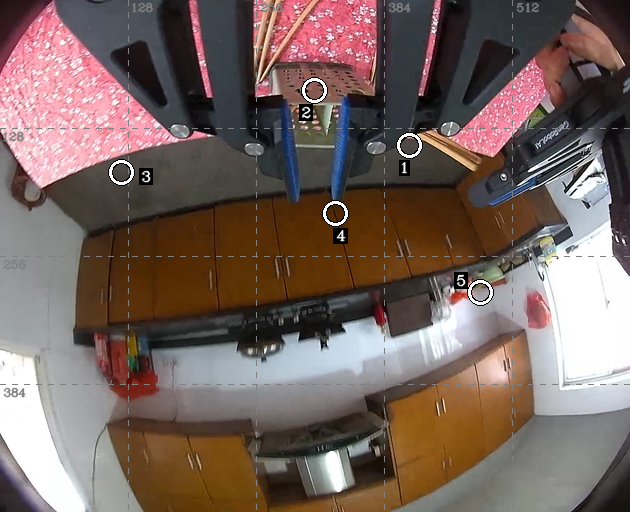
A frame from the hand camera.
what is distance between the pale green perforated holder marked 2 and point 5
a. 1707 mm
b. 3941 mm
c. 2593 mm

c.

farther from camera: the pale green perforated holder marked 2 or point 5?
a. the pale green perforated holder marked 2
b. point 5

b.

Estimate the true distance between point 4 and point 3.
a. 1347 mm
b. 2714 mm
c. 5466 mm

a.

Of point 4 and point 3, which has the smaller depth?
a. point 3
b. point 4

a.

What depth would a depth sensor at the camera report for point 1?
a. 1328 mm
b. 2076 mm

a.

